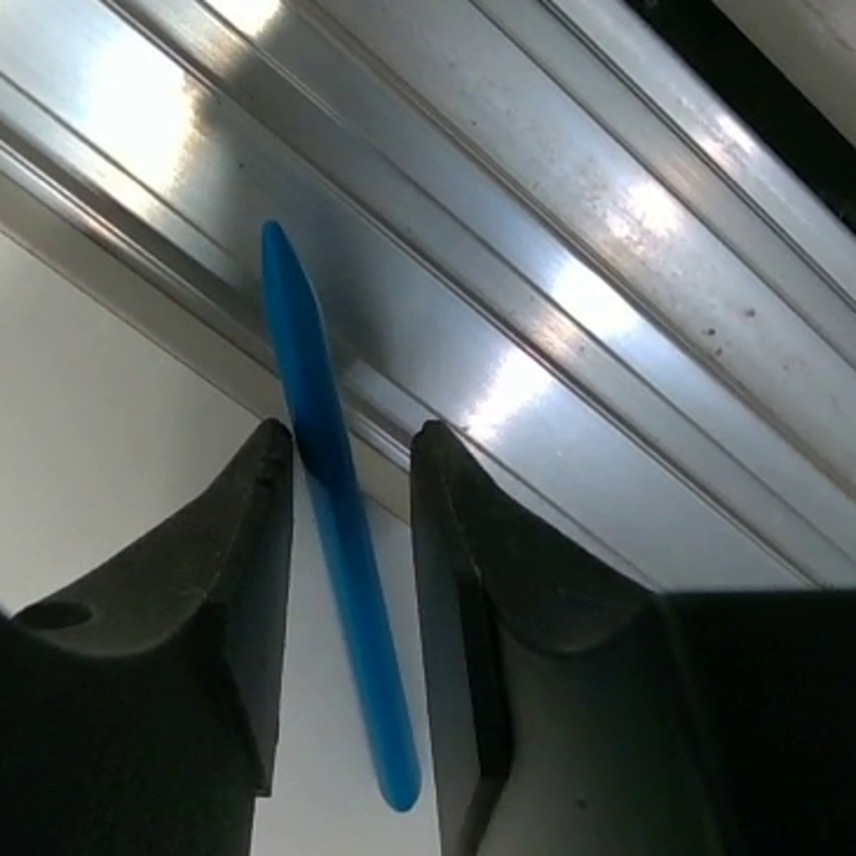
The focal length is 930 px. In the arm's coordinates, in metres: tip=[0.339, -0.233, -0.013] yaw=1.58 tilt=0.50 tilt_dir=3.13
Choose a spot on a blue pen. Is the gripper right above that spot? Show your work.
Blue pen: at (296, 329)
Going straight down, the gripper lands at: (350, 444)
Offset right in the image ≈ -0.009 m
Offset up in the image ≈ 0.021 m
Image right, in the arm's axes = (cos(yaw), sin(yaw)) = (cos(1.58), sin(1.58)) = (-0.009, 1.000)
Image up, in the arm's axes = (-sin(yaw), cos(yaw)) = (-1.000, -0.009)
Move = offset right × image right + offset up × image up = -0.009 × (-0.009, 1.000) + 0.021 × (-1.000, -0.009) = (-0.021, -0.009) m
New position = tip + move = (0.339, -0.233) + (-0.021, -0.009) = (0.318, -0.242) m
Distance to move = √((-0.021)² + (-0.009)²) = 0.023 m
Lined up (within 0.02 m)? 0.023 ≥ 0.02, so no
